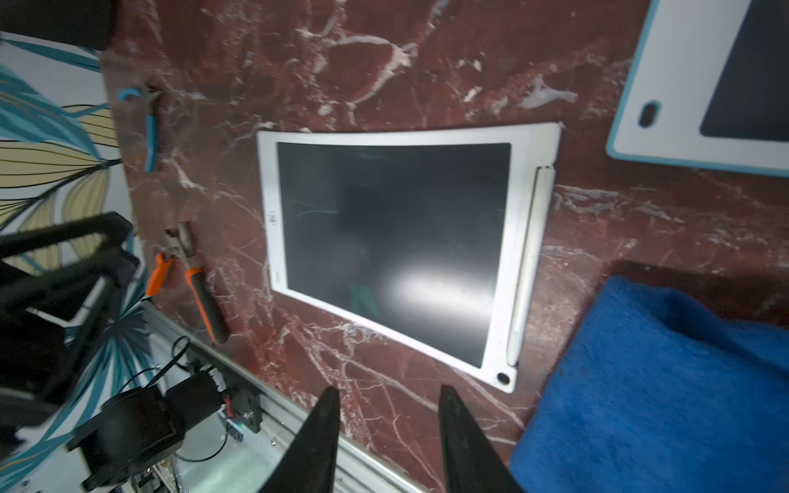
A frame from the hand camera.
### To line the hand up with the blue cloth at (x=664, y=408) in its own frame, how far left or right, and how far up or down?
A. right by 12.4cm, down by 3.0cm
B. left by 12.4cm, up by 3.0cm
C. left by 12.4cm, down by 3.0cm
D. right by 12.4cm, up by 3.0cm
A.

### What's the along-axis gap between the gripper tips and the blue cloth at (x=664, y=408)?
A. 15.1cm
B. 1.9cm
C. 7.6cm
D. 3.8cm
B.

